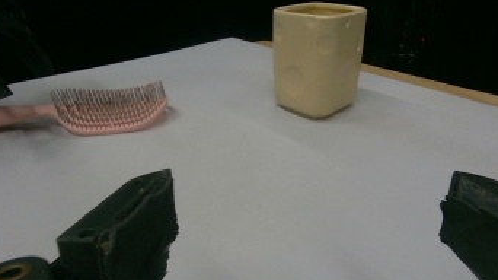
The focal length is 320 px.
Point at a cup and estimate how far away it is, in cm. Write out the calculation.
Position in the image: (318, 60)
Opposite edges: (274, 60), (360, 60)
Apparent span = 360 - 274 = 86 px
Physical span ~ 9.4 cm
Distance from the camera = focal length * physical span / apparent span = 320 * 9.4 / 86 = 35.0 cm
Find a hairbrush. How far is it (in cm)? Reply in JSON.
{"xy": [108, 110], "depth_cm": 35.9}
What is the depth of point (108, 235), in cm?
6.1
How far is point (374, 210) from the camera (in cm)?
23.7
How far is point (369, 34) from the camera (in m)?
1.56
